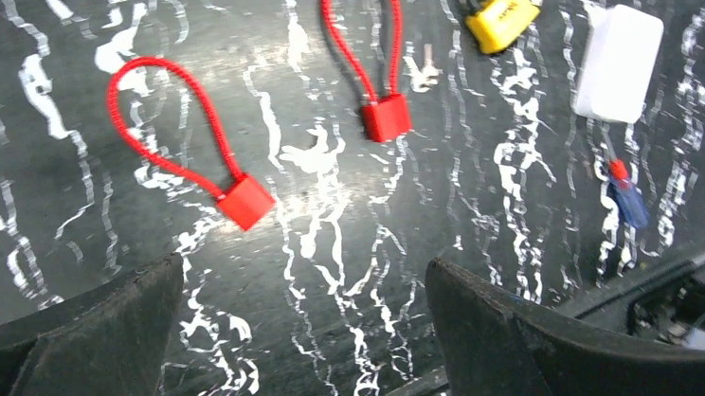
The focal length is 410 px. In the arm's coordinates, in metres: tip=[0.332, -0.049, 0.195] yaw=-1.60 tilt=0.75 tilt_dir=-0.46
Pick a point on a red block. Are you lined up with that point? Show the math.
Red block: at (388, 119)
Going straight down, the gripper lands at: (222, 195)
Gap right in the picture ≈ 0.132 m
Gap up in the picture ≈ 0.055 m
Picture right, in the arm's axes = (cos(yaw), sin(yaw)) = (cos(-1.60), sin(-1.60)) = (-0.029, -1.000)
Picture up, in the arm's axes = (-sin(yaw), cos(yaw)) = (1.000, -0.029)
Move = gap right · picture right + gap up · picture up = 0.132 · (-0.029, -1.000) + 0.055 · (1.000, -0.029) = (0.051, -0.134) m
Goal = tip + move = (0.332, -0.049) + (0.051, -0.134) = (0.383, -0.183) m
Length of the move = √(0.051² + (-0.134)²) = 0.143 m
Lined up (within 0.02 m)? 0.143 ≥ 0.02, so no
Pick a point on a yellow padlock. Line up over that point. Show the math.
Yellow padlock: at (501, 16)
Going straight down, the gripper lands at: (222, 195)
Gap right in the picture ≈ 0.233 m
Gap up in the picture ≈ 0.141 m
Picture right, in the arm's axes = (cos(yaw), sin(yaw)) = (cos(-1.60), sin(-1.60)) = (-0.029, -1.000)
Picture up, in the arm's axes = (-sin(yaw), cos(yaw)) = (1.000, -0.029)
Move = gap right · picture right + gap up · picture up = 0.233 · (-0.029, -1.000) + 0.141 · (1.000, -0.029) = (0.134, -0.237) m
Goal = tip + move = (0.332, -0.049) + (0.134, -0.237) = (0.466, -0.286) m
Length of the move = √(0.134² + (-0.237)²) = 0.272 m
Lined up before the move (within 0.02 m)? 0.272 ≥ 0.02, so no
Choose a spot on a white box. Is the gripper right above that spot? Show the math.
White box: at (624, 40)
Going straight down, the gripper lands at: (222, 195)
Gap right in the picture ≈ 0.395 m
Gap up in the picture ≈ 0.136 m
Picture right, in the arm's axes = (cos(yaw), sin(yaw)) = (cos(-1.60), sin(-1.60)) = (-0.029, -1.000)
Picture up, in the arm's axes = (-sin(yaw), cos(yaw)) = (1.000, -0.029)
Move = gap right · picture right + gap up · picture up = 0.395 · (-0.029, -1.000) + 0.136 · (1.000, -0.029) = (0.125, -0.399) m
Goal = tip + move = (0.332, -0.049) + (0.125, -0.399) = (0.457, -0.448) m
Length of the move = √(0.125² + (-0.399)²) = 0.418 m
Lined up (within 0.02 m)? 0.418 ≥ 0.02, so no
